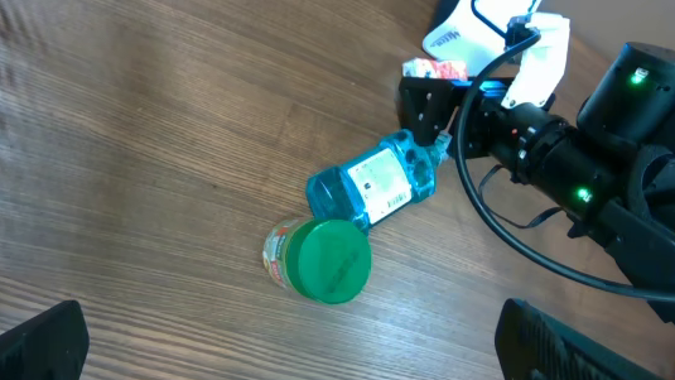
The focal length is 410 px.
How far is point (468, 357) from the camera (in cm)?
46.6
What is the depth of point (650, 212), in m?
0.26
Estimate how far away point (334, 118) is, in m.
0.42
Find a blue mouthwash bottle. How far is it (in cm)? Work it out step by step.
Pixel: (361, 190)
Opposite edges: (368, 150), (399, 208)
Size in pixels = √((399 - 368)² + (208 - 150)²) = 66 px
Actual size ≈ 6.6 cm
Distance from the camera = focal length · actual size / size in pixels = 410 · 6.6 / 66 = 41.0 cm
